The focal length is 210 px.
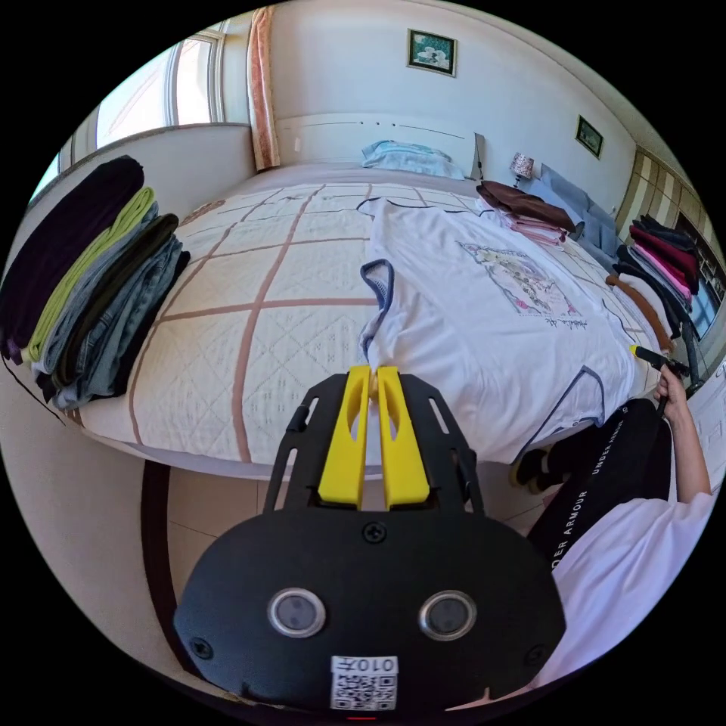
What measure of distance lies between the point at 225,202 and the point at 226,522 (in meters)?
1.271

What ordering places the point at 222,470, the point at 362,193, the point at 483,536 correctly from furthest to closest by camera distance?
the point at 362,193, the point at 222,470, the point at 483,536

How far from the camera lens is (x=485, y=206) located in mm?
539

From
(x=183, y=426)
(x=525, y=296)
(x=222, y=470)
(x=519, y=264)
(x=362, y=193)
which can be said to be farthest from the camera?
(x=362, y=193)

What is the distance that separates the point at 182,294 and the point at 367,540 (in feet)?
1.344

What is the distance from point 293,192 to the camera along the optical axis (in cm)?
59.1

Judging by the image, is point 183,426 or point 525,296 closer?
point 183,426

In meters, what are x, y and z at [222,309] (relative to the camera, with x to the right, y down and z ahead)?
(-0.187, -0.080, 0.234)

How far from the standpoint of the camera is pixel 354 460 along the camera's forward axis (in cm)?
7.2

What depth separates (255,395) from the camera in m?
0.190

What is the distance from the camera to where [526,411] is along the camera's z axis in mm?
202

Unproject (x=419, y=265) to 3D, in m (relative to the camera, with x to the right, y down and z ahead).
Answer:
(0.082, -0.161, 0.294)

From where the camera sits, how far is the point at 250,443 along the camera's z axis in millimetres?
188

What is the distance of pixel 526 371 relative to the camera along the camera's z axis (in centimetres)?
20.9

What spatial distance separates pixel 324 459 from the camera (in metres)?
0.072

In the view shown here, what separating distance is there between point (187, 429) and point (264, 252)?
0.312 m

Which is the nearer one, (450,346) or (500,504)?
(450,346)

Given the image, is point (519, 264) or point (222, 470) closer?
point (222, 470)

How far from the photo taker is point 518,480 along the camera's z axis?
0.618 metres

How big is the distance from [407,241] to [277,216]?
0.363m

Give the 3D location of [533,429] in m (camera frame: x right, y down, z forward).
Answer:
(0.208, 0.072, 0.208)

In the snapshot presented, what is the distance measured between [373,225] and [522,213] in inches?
18.20

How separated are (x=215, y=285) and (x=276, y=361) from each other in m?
0.201
